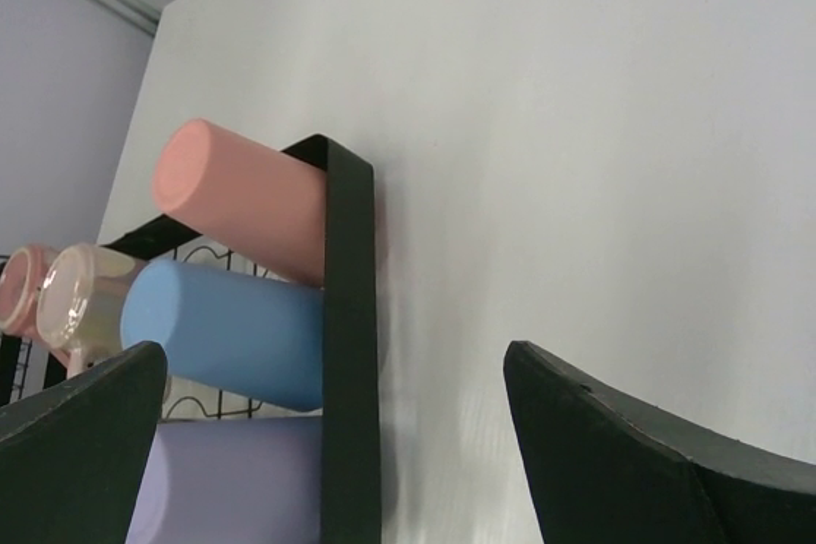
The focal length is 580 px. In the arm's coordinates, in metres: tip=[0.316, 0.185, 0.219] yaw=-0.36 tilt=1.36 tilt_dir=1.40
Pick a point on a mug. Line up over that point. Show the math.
Mug: pixel (239, 334)
Going straight down, the gripper lands at: (600, 436)
Gap right in the picture ≈ -0.146 m
Gap up in the picture ≈ 0.056 m
Picture right, in the arm's axes = (cos(yaw), sin(yaw)) = (cos(-0.36), sin(-0.36)) = (0.936, -0.352)
Picture up, in the arm's axes = (-sin(yaw), cos(yaw)) = (0.352, 0.936)
Move = gap right × picture right + gap up × picture up = -0.146 × (0.936, -0.352) + 0.056 × (0.352, 0.936) = (-0.117, 0.104) m
Goal = tip + move = (0.316, 0.185) + (-0.117, 0.104) = (0.199, 0.289) m
Distance to move = √((-0.117)² + 0.104²) = 0.157 m
Lined up before moving (within 0.02 m)? 0.157 ≥ 0.02, so no
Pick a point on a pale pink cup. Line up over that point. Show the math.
Pale pink cup: pixel (236, 189)
Going straight down, the gripper lands at: (600, 436)
Gap right in the picture ≈ -0.138 m
Gap up in the picture ≈ 0.138 m
Picture right, in the arm's axes = (cos(yaw), sin(yaw)) = (cos(-0.36), sin(-0.36)) = (0.936, -0.352)
Picture up, in the arm's axes = (-sin(yaw), cos(yaw)) = (0.352, 0.936)
Move = gap right × picture right + gap up × picture up = -0.138 × (0.936, -0.352) + 0.138 × (0.352, 0.936) = (-0.081, 0.178) m
Goal = tip + move = (0.316, 0.185) + (-0.081, 0.178) = (0.235, 0.363) m
Distance to move = √((-0.081)² + 0.178²) = 0.196 m
Lined up before moving (within 0.02 m)? 0.196 ≥ 0.02, so no
